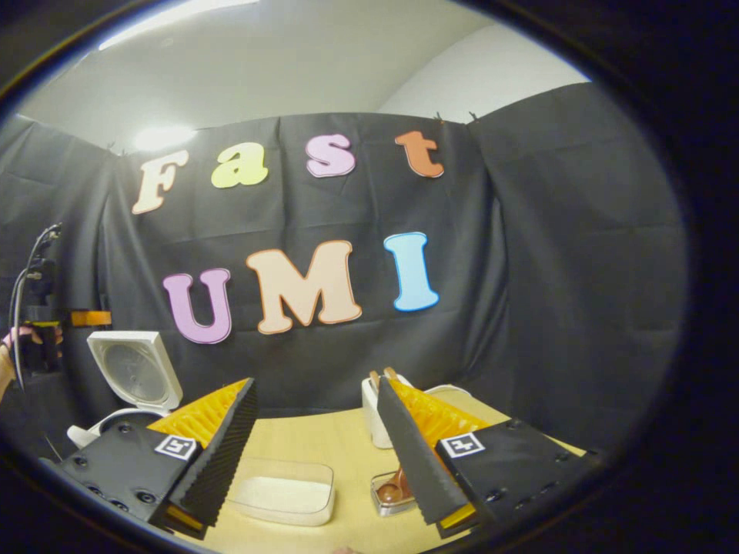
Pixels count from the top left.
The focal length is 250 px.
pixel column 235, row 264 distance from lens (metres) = 0.730
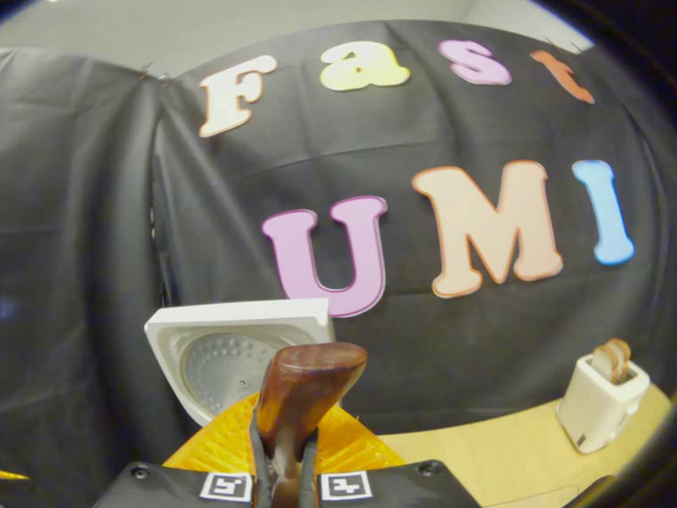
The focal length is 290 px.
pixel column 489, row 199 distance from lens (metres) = 0.574
